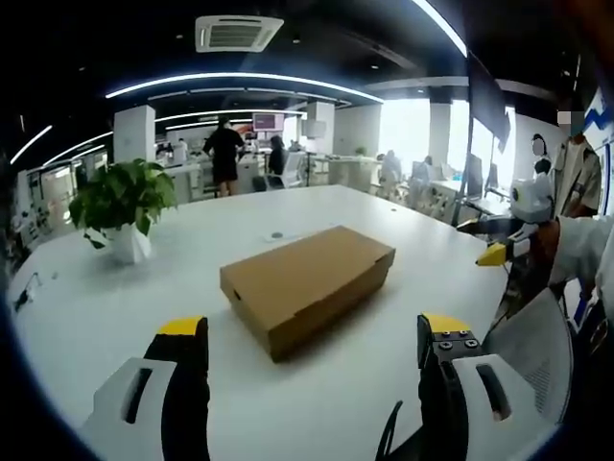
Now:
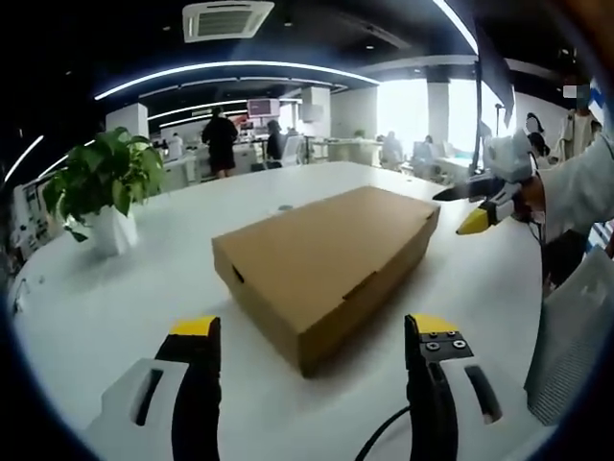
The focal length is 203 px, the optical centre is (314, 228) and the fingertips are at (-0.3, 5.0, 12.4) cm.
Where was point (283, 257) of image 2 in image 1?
[269, 284]
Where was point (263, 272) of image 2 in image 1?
[255, 292]
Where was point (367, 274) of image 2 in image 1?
[319, 299]
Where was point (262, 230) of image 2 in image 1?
[258, 263]
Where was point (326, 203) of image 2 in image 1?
[310, 240]
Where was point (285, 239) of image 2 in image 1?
[272, 271]
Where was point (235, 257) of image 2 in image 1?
[236, 283]
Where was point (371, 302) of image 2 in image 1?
[324, 316]
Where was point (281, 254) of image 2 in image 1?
[268, 282]
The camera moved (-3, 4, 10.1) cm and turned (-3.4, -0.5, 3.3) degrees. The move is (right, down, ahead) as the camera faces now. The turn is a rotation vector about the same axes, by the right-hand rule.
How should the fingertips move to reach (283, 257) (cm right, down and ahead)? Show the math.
Same point in image 1: (269, 284)
Lens distortion: too large to triangulate
Depth by eye ≈ 17.9 cm
Right of the camera = (x − centre x) × depth / focal length = (283 − 314) × 17.9 / 203 = -2.7 cm
Down from the camera = (y − centre y) × depth / focal length = (257 − 228) × 17.9 / 203 = 2.6 cm
From the fingertips = (right, down, depth) − fingertips = (-2.7, 2.6, 17.9) − (-0.3, 5.0, 12.4) = (-2.4, -2.4, 5.5) cm
Between the fingers? no
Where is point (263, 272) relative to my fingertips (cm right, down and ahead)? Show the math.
Same point in image 1: (255, 292)
Lens distortion: too large to triangulate
Depth by eye ≈ 16.1 cm
Right of the camera ≈ -4.2 cm
Down from the camera ≈ 3.6 cm
From the fingertips = (right, down, depth) − fingertips = (-4.2, 3.6, 16.1) − (-0.3, 5.0, 12.4) = (-3.9, -1.4, 3.7) cm
Between the fingers? no
